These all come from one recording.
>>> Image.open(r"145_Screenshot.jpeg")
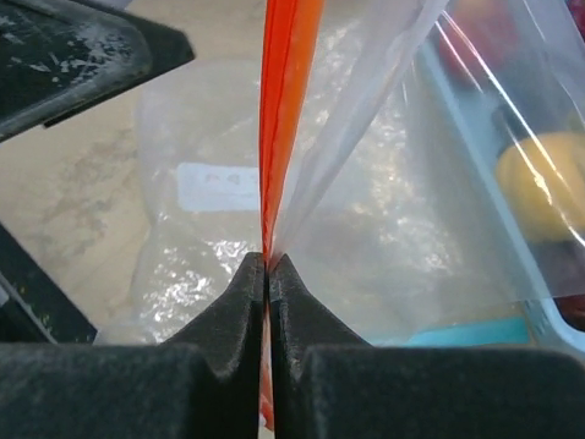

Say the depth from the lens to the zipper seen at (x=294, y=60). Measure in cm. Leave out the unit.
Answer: 10.7
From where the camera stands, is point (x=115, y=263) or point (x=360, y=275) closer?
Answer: point (x=360, y=275)
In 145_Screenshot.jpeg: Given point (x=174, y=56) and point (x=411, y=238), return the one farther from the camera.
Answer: point (x=411, y=238)
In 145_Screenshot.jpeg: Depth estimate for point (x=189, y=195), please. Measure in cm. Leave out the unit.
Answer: 28.9
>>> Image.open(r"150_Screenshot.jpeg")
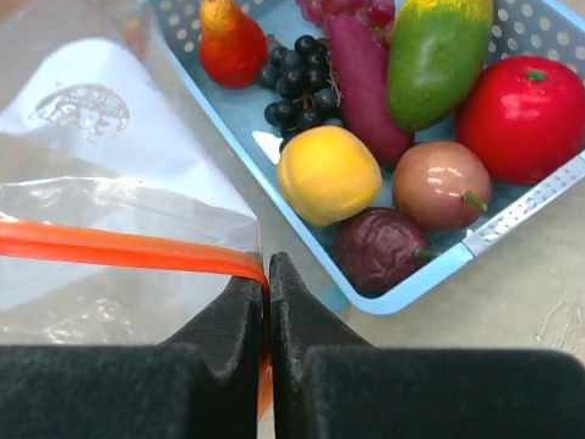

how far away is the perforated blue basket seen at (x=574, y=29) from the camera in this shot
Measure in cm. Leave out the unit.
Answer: 28.7
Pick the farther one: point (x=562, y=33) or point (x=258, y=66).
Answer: point (x=258, y=66)
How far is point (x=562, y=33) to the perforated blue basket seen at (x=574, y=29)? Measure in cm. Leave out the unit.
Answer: 1.0
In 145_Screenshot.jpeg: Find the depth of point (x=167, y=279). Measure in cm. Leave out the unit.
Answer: 27.7
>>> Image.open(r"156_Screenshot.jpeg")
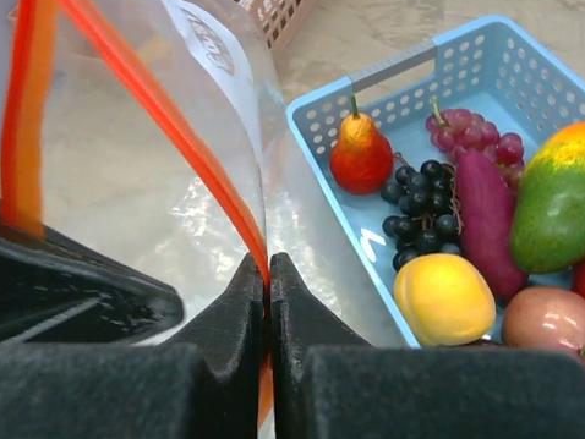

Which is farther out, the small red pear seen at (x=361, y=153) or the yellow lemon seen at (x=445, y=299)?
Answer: small red pear
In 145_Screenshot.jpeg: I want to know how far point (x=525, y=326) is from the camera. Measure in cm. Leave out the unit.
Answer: 28.7
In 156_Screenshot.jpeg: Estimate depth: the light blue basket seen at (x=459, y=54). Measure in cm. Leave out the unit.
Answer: 42.8
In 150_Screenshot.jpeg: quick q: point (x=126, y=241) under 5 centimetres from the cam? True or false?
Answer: False.
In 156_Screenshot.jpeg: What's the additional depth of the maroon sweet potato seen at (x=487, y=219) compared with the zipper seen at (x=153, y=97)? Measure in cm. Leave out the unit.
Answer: 25.3
